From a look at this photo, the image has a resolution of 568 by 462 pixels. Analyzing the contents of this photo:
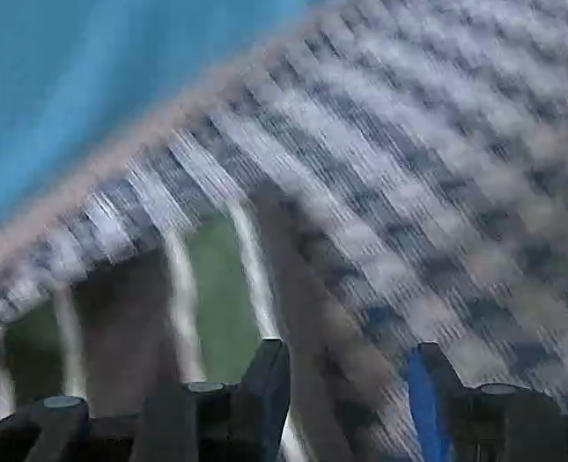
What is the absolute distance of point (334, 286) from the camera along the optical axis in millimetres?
212

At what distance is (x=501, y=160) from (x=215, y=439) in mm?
164

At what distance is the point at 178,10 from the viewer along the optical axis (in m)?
0.303

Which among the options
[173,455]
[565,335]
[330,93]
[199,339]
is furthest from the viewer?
[330,93]

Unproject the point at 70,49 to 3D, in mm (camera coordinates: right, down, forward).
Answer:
(-102, -84, 290)

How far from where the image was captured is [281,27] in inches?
12.67

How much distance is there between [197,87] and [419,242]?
151 millimetres

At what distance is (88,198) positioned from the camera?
0.293 m

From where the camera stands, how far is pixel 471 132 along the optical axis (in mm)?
232

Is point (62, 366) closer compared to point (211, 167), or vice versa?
point (62, 366)

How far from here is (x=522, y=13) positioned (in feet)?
0.874

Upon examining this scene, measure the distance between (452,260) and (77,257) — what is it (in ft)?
0.522

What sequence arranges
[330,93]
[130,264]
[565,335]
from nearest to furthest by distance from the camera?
[565,335], [130,264], [330,93]

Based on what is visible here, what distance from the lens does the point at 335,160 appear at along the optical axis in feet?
0.821

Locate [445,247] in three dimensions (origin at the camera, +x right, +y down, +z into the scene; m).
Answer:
(0.051, 0.005, 0.205)

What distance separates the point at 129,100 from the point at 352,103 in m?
0.110

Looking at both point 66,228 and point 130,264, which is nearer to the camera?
point 130,264

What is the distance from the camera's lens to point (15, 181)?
0.974 feet

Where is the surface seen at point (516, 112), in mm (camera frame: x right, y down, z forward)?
(85, -44, 229)

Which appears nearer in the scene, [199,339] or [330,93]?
[199,339]

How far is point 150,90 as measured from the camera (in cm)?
30.8
